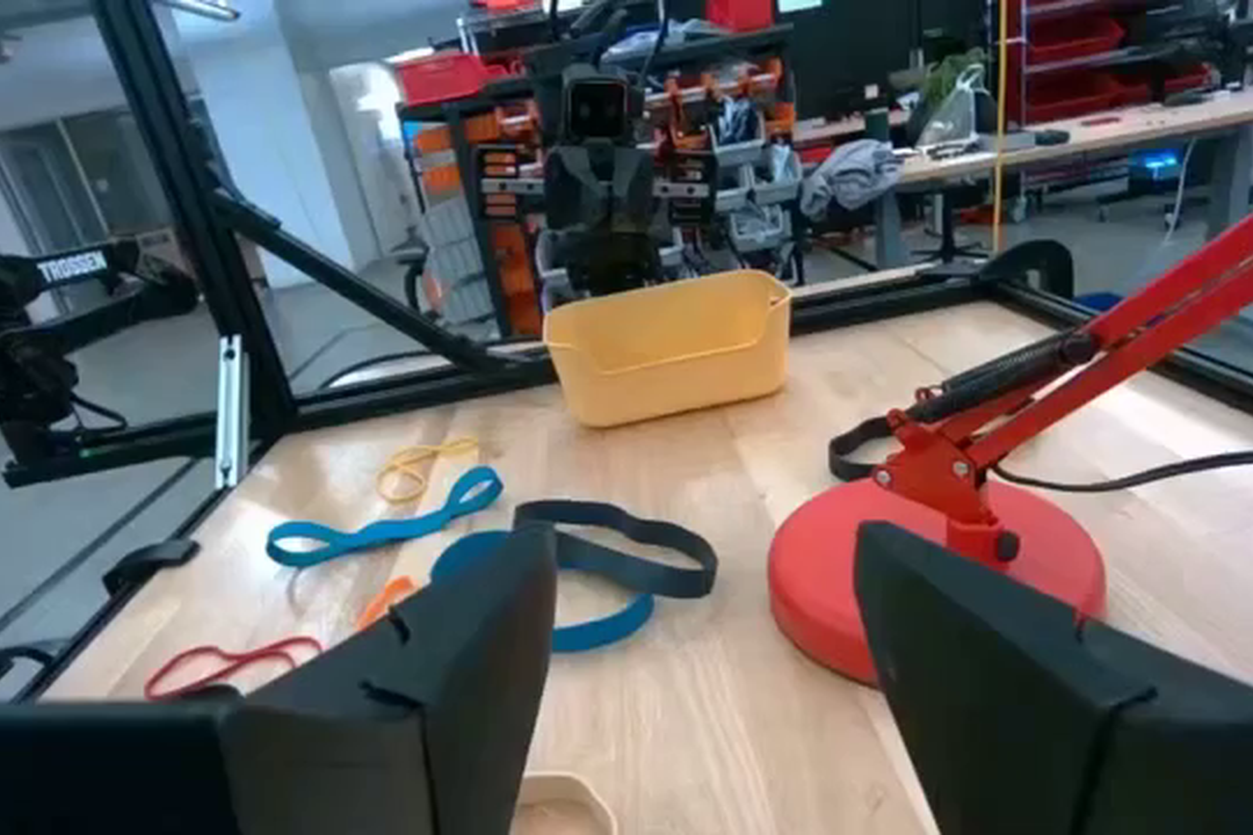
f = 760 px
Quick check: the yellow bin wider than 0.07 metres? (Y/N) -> Y
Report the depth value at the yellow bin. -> around 0.698 metres
